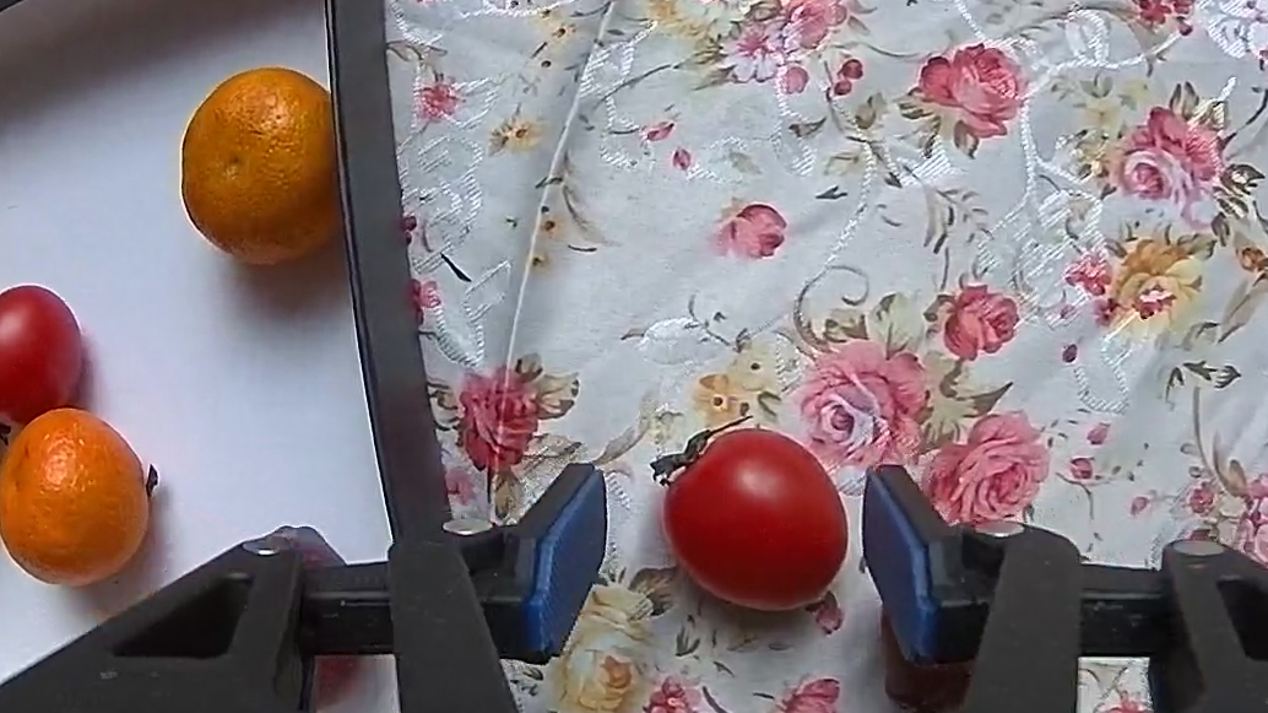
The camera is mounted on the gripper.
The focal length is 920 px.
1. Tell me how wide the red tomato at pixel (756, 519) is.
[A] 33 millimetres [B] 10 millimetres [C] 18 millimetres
A
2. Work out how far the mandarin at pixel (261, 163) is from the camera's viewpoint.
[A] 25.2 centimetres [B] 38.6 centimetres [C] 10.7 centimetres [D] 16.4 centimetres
D
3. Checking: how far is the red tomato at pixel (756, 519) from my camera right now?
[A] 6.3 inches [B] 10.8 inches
A
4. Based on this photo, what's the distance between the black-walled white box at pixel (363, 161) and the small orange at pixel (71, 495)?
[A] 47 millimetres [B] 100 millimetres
B
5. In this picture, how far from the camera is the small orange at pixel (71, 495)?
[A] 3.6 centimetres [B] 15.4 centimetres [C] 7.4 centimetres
B
